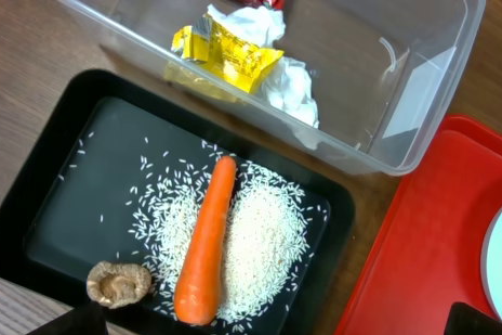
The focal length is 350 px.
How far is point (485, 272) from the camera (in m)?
0.372
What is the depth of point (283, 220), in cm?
34.7
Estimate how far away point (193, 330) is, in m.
0.326
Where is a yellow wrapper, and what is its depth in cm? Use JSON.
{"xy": [207, 44], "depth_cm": 26.6}
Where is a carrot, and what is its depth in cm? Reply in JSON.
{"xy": [197, 291], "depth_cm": 29.2}
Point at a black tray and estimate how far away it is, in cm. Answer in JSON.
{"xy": [48, 239], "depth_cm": 31.3}
